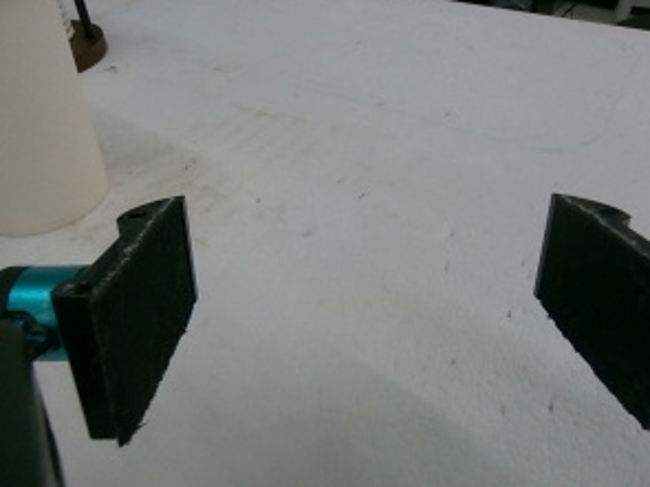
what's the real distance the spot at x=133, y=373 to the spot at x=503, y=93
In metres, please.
0.257
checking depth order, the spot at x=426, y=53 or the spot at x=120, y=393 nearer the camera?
spot at x=120, y=393
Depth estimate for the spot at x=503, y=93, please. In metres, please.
0.272
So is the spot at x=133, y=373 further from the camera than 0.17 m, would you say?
No.
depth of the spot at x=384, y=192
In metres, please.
0.207
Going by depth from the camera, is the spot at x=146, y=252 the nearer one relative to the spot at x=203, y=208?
Yes.
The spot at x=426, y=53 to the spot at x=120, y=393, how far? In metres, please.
0.304
